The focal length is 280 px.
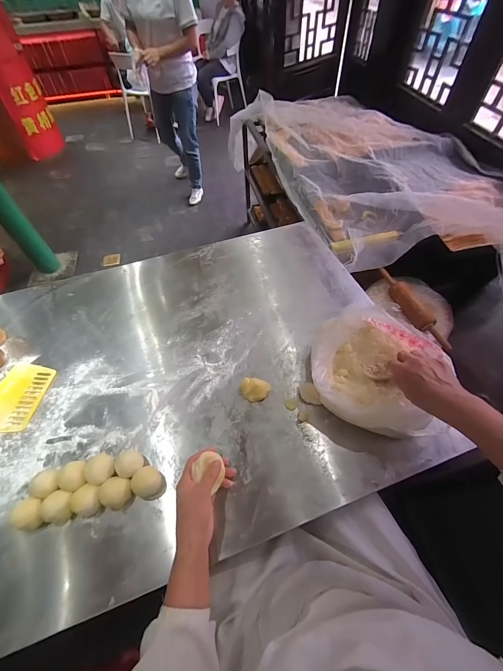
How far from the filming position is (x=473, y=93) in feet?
3.69

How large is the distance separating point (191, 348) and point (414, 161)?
1230 millimetres

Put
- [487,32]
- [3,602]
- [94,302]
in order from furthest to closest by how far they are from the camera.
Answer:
1. [487,32]
2. [94,302]
3. [3,602]

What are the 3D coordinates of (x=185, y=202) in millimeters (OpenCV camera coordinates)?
(-587, -1176, 2496)

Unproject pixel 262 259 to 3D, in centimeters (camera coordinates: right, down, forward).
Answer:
(3.4, -23.0, 85.2)

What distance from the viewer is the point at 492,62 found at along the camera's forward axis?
1.04 meters

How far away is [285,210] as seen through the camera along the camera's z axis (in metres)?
1.66

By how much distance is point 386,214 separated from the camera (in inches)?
35.73

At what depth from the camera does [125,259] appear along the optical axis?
83.75 inches

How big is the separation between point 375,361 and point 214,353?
364 millimetres

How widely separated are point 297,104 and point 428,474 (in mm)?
1872

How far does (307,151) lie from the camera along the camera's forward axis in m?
1.23

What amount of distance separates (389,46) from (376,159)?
0.89m

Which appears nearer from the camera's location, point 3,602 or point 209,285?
point 3,602

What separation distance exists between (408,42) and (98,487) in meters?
2.19

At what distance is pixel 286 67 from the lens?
169.1 centimetres

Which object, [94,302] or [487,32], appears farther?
[487,32]

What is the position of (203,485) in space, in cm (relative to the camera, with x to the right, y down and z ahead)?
(-7.8, 24.3, 45.7)

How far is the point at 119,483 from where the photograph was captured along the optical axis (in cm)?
49.1

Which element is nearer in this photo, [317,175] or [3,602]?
[3,602]

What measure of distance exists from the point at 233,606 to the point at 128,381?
1.498ft

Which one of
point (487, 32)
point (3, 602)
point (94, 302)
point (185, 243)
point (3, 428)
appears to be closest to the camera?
point (3, 602)

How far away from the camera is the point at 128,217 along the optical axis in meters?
2.30
